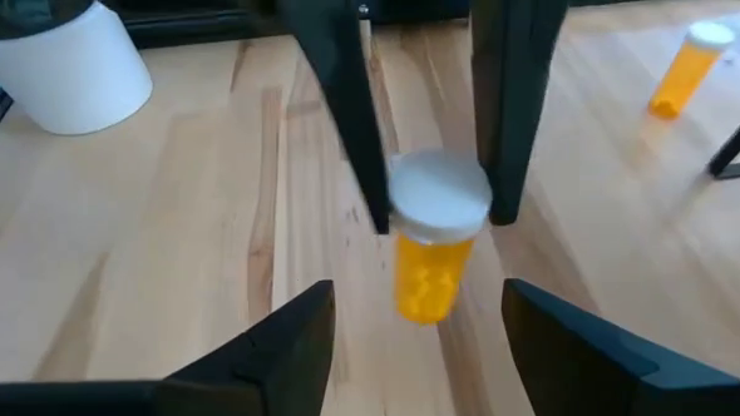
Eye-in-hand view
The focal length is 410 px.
To get the orange bottle seen at (x=709, y=38) straight ahead of the gripper, up or down in its camera view? Use a full sentence.
In the camera picture, the vertical way to aim at the orange bottle seen at (x=709, y=38) is up.
Which side would I find the orange bottle seen at (x=709, y=38) on relative to my fingers, left or right? Use a full sentence.
Aligning the TCP with the orange bottle seen at (x=709, y=38) requires a shift to the right.
Determine the left-right offset of the white cap seen at (x=442, y=194) from the fingertips. Use a full sentence.
Relative to the jaws, the side-to-side position of the white cap seen at (x=442, y=194) is 0.3 centimetres right.
